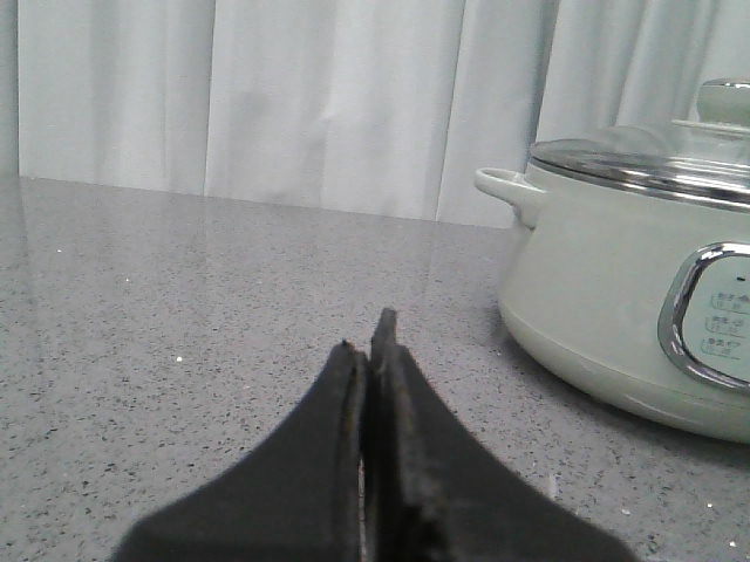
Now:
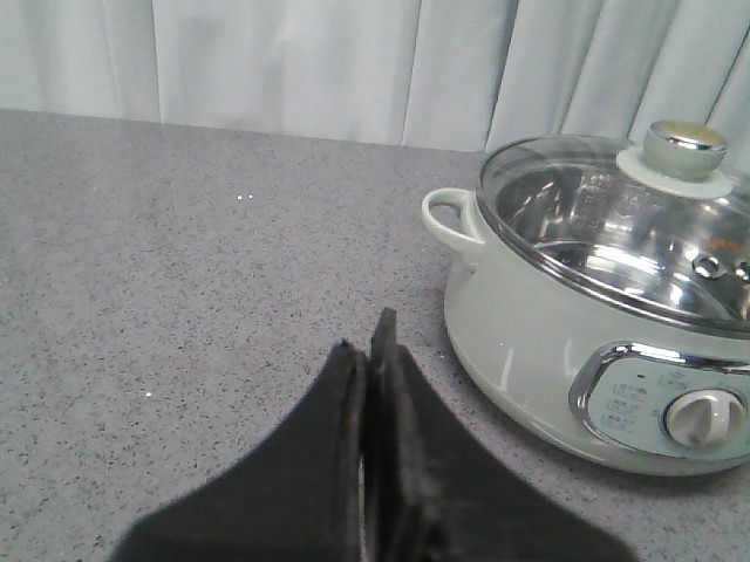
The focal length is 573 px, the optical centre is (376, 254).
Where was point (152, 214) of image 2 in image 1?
[191, 246]
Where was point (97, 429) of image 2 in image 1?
[119, 380]
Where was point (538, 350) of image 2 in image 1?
[617, 282]
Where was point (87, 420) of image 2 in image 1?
[108, 373]
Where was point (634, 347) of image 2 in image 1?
[730, 247]
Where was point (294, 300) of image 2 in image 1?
[335, 305]
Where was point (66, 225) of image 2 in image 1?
[105, 247]
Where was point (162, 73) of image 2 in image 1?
[211, 147]
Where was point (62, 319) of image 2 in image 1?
[92, 303]
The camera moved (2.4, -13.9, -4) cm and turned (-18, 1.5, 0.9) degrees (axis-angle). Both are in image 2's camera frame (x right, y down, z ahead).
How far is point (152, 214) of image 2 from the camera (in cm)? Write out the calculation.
Same point in image 1: (191, 246)
Lens distortion: small
With the camera's turn undone = (191, 246) rotated by (18, -1.5, -0.9) degrees = (162, 61)
Shift in y = 61 - 214 = -153 px
Pixels from centre = 61 - 254 = -193 px
Depth = (focal length * move down - pixels from centre * move ahead) / shift = (573 * (-13.9) - (-193) * (-4)) / (-153) = (-7964.7 - 772) / (-153) = -8736.7 / (-153) = 57.1 cm
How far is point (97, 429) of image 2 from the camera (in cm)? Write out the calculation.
Same point in image 1: (119, 380)
Lens distortion: small
With the camera's turn undone = (119, 380) rotated by (18, -1.5, -0.9) degrees = (107, 202)
Shift in y = 202 - 429 = -227 px
Pixels from centre = 202 - 254 = -52 px
Depth = (focal length * move down - pixels from centre * move ahead) / shift = (573 * (-13.9) - (-52) * (-4)) / (-227) = (-7964.7 - 208) / (-227) = -8172.7 / (-227) = 36.0 cm
